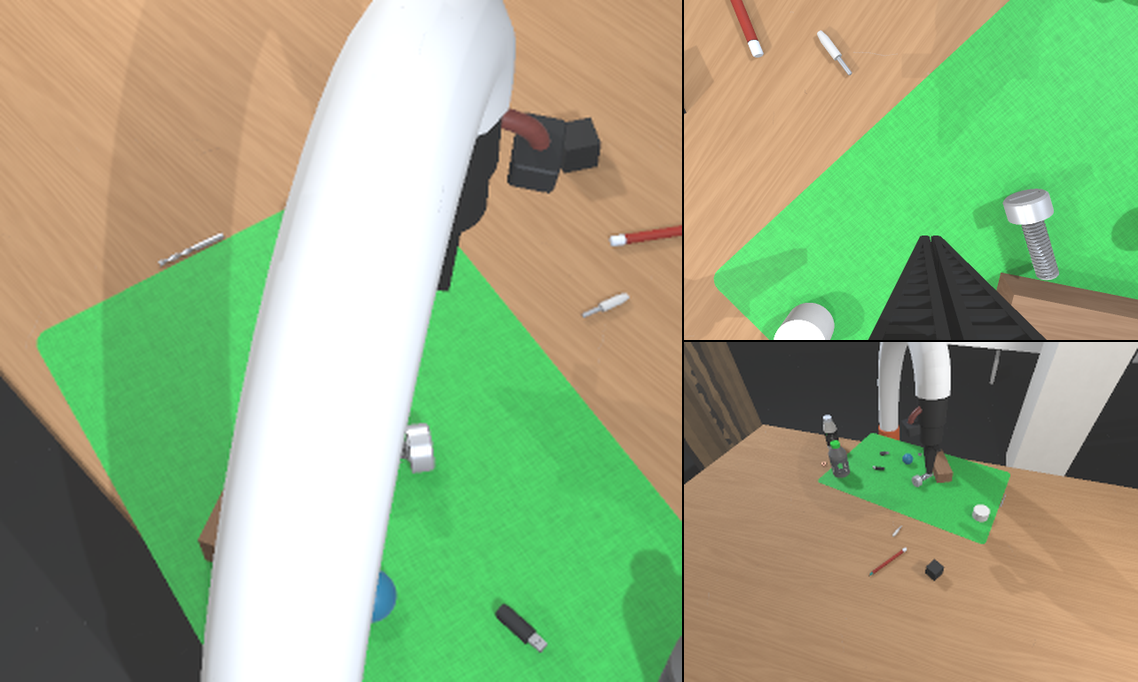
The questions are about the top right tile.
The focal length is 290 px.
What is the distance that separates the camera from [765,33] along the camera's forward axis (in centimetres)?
25.5

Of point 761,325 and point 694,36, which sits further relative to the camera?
point 761,325

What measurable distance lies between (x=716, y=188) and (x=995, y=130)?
0.27m

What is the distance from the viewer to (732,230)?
279mm

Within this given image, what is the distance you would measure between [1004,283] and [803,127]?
0.23 m

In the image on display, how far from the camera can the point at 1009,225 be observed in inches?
10.68

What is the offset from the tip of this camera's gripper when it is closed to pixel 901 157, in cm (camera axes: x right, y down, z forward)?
(-1.9, -5.2, 11.5)

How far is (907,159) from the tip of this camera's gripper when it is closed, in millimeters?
127

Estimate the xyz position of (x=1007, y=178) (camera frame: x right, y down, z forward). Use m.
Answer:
(0.088, 0.008, 0.266)

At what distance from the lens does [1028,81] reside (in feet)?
0.83

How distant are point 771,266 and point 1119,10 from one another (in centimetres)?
38.9

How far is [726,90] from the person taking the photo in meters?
0.26

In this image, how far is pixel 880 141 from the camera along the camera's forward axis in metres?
0.26

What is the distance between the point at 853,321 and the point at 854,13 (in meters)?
0.29

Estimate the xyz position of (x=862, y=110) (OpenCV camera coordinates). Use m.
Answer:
(-0.044, -0.053, 0.262)

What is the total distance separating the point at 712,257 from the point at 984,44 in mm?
324

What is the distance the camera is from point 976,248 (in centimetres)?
27.5

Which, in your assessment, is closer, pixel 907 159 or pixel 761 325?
pixel 907 159

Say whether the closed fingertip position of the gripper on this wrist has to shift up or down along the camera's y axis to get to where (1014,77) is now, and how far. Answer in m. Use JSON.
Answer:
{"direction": "up", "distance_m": 0.122}

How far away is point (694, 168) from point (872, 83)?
7.33 inches

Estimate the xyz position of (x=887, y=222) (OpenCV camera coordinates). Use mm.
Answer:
(-22, 50, 274)

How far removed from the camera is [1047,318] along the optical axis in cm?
24.1

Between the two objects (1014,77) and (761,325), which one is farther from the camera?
(761,325)

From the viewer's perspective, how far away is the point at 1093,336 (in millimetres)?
242
